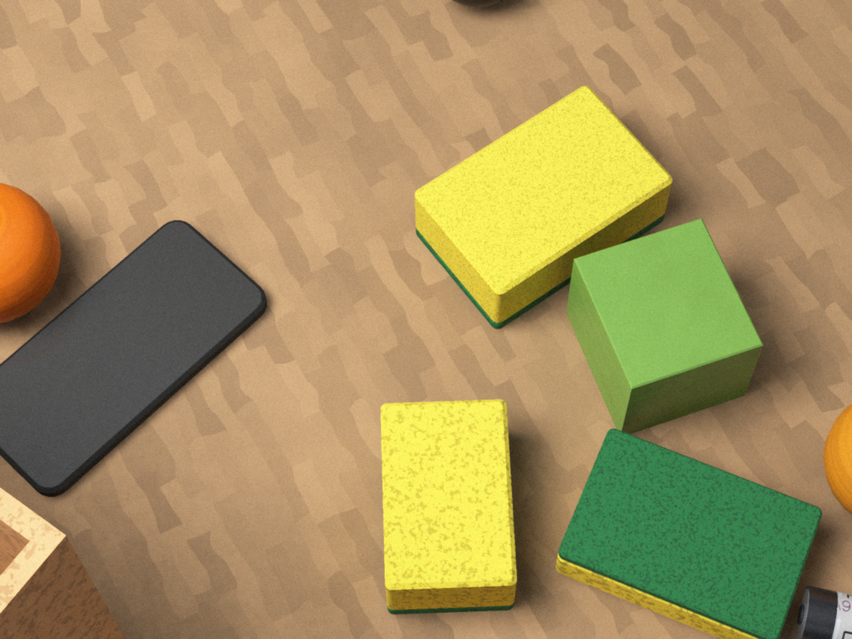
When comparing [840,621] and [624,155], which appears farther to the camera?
[624,155]

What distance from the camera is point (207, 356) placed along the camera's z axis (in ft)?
2.734

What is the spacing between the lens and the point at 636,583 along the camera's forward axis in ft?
2.503

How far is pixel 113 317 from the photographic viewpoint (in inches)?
33.14

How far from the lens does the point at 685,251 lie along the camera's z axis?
2.624ft

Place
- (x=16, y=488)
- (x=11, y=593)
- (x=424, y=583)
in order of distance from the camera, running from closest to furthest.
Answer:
(x=11, y=593)
(x=424, y=583)
(x=16, y=488)

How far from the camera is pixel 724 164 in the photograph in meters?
0.886

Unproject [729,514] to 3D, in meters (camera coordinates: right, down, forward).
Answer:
(0.134, 0.086, 0.776)

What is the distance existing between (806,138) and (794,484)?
0.618 ft

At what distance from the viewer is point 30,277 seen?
0.812m

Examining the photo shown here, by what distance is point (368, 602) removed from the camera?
2.583 feet

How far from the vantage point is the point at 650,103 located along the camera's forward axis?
0.903m

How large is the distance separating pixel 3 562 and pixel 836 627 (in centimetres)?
35.0

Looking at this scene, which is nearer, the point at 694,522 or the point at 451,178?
the point at 694,522

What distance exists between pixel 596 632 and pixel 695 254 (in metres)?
0.176

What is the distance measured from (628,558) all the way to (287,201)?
252 mm

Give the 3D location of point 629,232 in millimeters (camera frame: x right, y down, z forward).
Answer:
(98, -42, 853)
